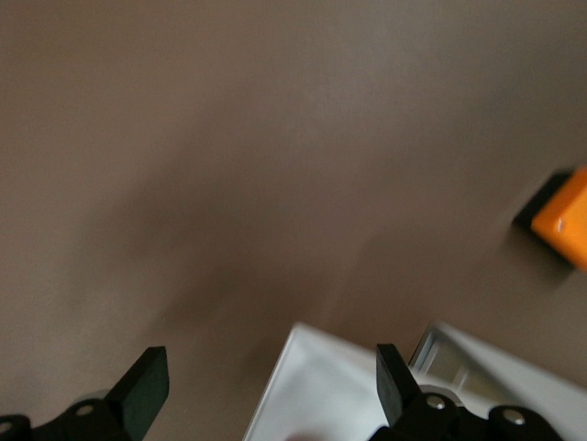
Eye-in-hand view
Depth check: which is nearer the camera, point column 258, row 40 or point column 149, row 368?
Point column 149, row 368 is closer to the camera.
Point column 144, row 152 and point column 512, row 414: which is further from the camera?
It's point column 144, row 152.
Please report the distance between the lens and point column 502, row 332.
Depth: 39.5 centimeters.
